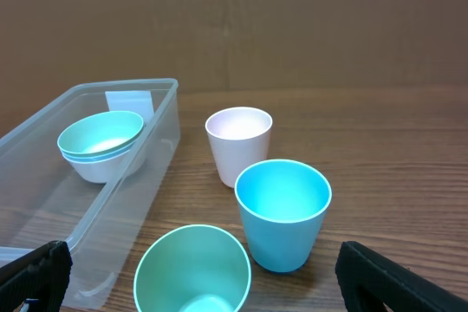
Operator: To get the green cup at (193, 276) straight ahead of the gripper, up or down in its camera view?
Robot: Down.
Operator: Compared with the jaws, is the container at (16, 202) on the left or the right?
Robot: Left.
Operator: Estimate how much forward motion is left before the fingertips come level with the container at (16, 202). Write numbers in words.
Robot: Two hundred nineteen millimetres.
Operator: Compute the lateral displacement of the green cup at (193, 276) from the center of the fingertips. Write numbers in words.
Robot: Five millimetres to the left.
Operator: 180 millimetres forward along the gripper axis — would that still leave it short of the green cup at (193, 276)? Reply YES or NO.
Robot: NO.
